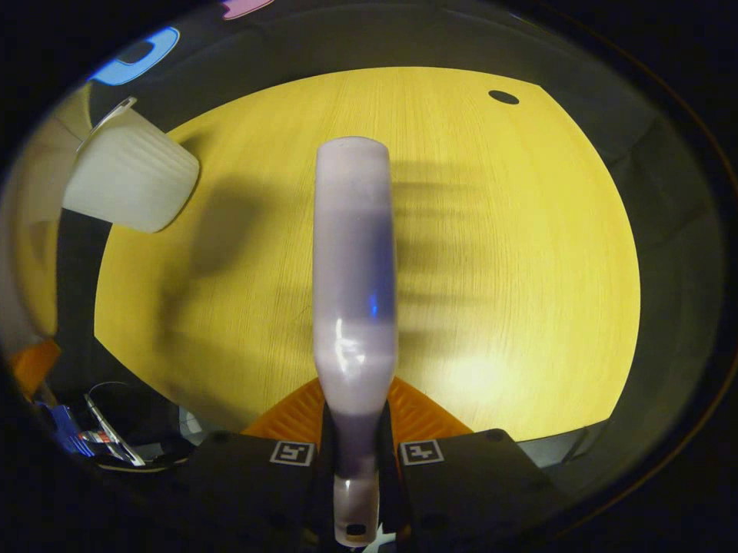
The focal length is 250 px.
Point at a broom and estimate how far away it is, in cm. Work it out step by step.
Position in the image: (353, 261)
Endpoints: (313, 344), (396, 342)
Span in the image = sqrt((396 - 313)^2 + (344 - 342)^2) = 83 px
Physical span: about 3.4 cm
Distance = focal length * physical span / span in the image = 250 * 3.4 / 83 = 10.2 cm
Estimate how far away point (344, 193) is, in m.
0.10
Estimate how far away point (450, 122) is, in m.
0.21
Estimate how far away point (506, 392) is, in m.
0.18
